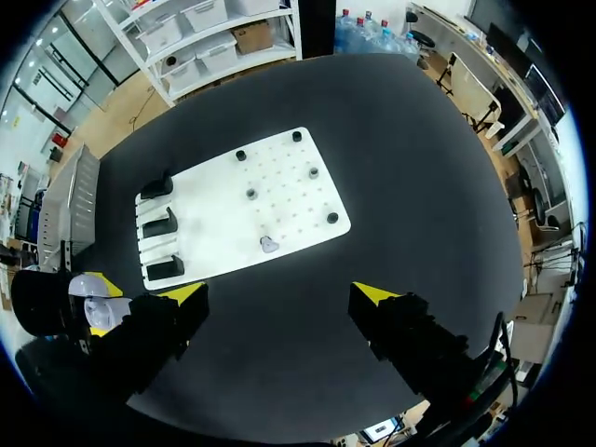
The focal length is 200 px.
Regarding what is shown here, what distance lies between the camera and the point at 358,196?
0.769 ft

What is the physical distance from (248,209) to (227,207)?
0.090 feet

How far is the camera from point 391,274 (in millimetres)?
208

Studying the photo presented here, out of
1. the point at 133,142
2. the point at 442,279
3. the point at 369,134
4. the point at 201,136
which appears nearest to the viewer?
the point at 442,279

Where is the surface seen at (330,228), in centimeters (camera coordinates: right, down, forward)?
(5.1, 1.3, 22.3)

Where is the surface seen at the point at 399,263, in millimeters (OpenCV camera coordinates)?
(141, 57, 210)

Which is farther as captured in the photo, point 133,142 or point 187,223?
point 133,142

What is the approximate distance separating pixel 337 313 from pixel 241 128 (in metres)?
0.29

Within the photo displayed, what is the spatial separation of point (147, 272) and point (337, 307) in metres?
0.24

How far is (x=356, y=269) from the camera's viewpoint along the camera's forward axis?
21.4 cm

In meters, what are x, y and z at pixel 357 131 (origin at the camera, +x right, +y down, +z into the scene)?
(0.104, -0.126, 0.257)

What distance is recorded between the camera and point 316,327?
7.99 inches

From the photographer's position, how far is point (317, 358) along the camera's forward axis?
19.3 cm

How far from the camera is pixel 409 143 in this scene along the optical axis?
24.7 centimetres

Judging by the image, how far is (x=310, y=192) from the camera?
23.6 centimetres

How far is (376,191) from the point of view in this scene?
0.767 feet

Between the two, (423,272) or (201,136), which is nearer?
(423,272)

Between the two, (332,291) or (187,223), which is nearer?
(332,291)

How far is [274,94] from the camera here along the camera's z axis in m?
0.29

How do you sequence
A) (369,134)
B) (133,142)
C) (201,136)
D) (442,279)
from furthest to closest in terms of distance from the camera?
1. (133,142)
2. (201,136)
3. (369,134)
4. (442,279)

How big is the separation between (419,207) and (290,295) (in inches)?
8.08

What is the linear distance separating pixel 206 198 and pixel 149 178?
0.14 metres

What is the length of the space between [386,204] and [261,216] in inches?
6.21
